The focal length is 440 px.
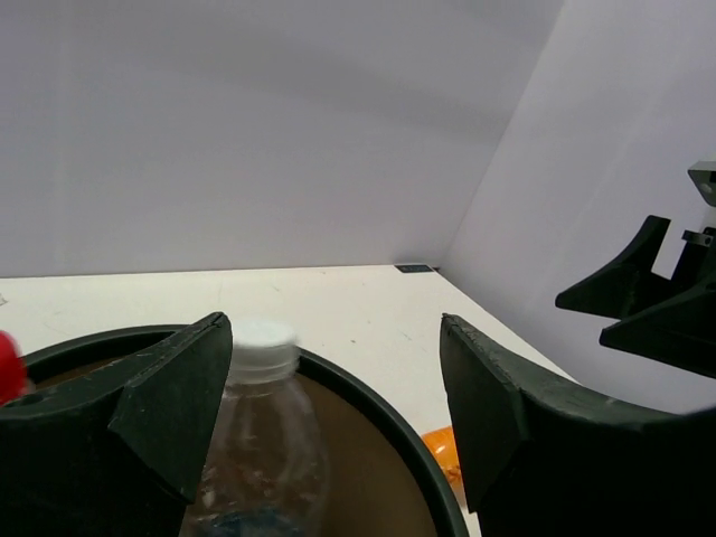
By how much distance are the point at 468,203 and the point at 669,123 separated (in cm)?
41.1

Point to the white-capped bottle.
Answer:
(260, 347)

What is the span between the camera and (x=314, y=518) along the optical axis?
0.217 meters

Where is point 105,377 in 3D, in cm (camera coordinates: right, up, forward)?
(-5.0, -2.2, 8.9)

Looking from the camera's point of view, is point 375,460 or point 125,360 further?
point 375,460

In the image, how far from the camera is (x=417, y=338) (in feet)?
2.501

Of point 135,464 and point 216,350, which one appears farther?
point 216,350

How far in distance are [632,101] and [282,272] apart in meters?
0.701

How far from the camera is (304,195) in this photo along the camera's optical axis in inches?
30.01

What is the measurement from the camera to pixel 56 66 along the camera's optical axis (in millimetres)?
478

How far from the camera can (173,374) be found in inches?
4.03

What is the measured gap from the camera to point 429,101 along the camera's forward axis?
80.6 centimetres

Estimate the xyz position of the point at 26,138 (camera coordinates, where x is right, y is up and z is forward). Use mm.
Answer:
(-369, 154, 496)

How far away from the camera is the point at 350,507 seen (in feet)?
0.698

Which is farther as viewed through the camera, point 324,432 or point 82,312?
point 82,312

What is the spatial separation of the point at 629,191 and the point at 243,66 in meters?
0.691

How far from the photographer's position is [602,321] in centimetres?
82.7

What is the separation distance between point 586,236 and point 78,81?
33.72 inches
